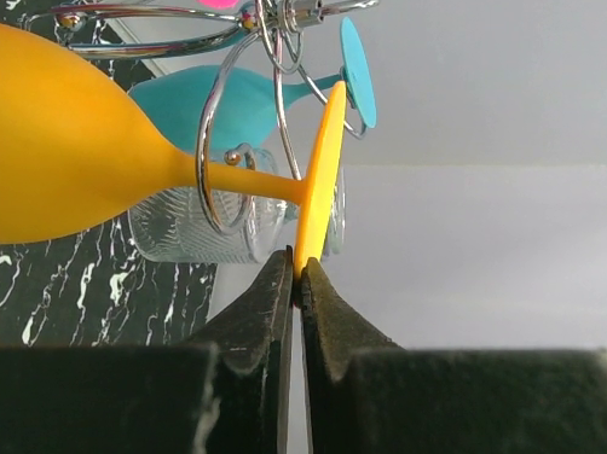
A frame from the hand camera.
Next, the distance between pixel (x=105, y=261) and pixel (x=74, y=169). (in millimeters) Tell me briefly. Best guess: 456 millimetres.
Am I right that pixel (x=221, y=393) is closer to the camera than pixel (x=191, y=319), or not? Yes
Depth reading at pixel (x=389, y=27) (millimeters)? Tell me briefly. Approximately 567 millimetres.
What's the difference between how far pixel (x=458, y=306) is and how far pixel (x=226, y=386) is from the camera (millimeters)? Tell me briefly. 687 millimetres.
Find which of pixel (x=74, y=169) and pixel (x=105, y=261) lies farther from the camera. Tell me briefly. I think pixel (x=105, y=261).
